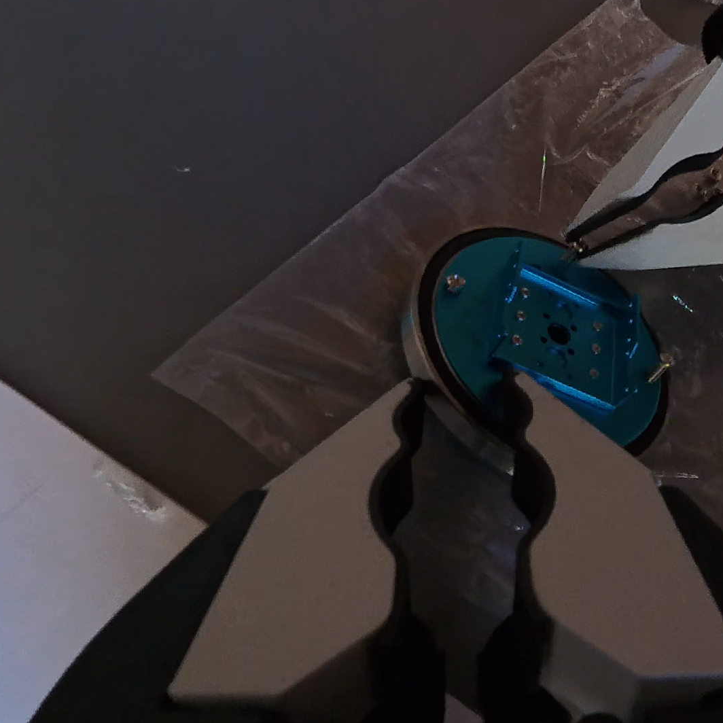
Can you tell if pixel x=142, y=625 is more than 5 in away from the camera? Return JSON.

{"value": false}

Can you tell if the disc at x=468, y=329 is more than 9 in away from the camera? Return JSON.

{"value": false}

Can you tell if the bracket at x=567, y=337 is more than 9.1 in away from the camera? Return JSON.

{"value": false}

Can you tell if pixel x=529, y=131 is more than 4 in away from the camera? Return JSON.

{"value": true}

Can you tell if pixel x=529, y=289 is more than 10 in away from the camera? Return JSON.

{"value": false}

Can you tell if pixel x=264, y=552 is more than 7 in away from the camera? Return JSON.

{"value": false}

